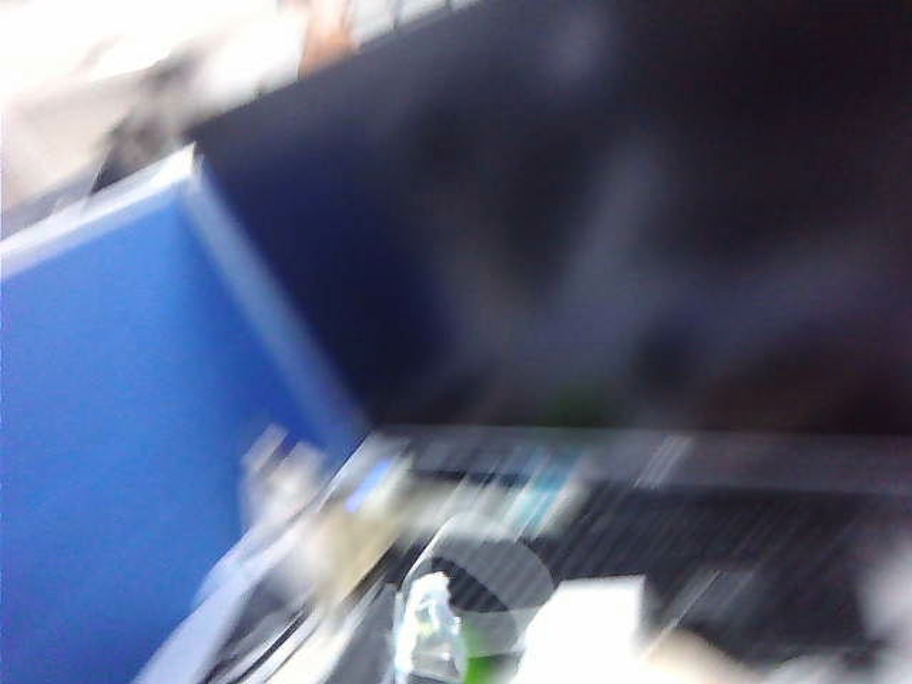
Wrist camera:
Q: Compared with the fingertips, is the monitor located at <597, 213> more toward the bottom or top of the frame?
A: top
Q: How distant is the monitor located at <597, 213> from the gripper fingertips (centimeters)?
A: 32.2
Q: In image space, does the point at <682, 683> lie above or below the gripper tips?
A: below
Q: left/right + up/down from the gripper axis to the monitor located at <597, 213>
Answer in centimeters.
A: 8.2 to the right, then 5.5 down
